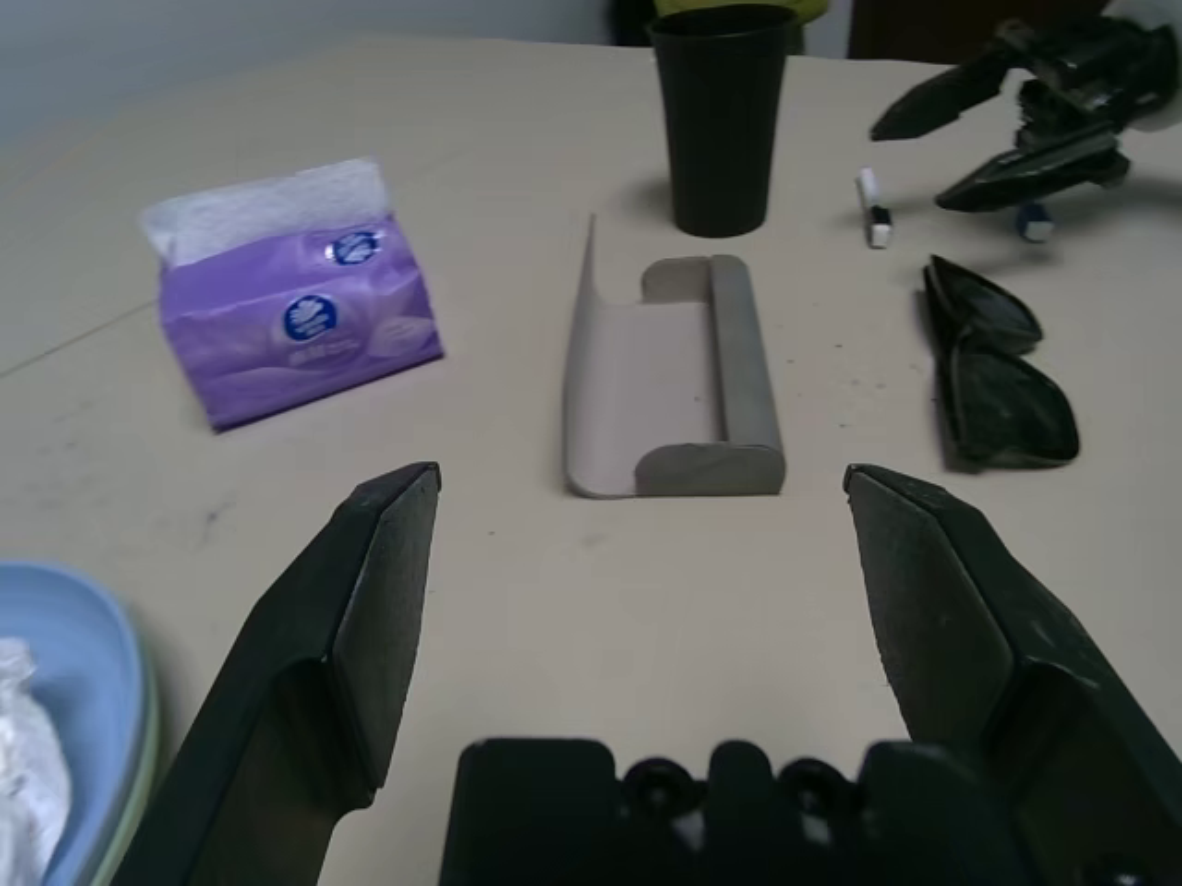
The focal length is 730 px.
the purple tissue box @ (x=285, y=322) major axis length (inches):
4.4
the white tissue @ (x=191, y=229) real-world length (inches):
4.3
the white tissue @ (x=191, y=229) real width (inches):
1.0
measured depth of the blue plate @ (x=87, y=682) (inches):
8.5
the purple tissue box @ (x=285, y=322) width estimate (inches):
3.0
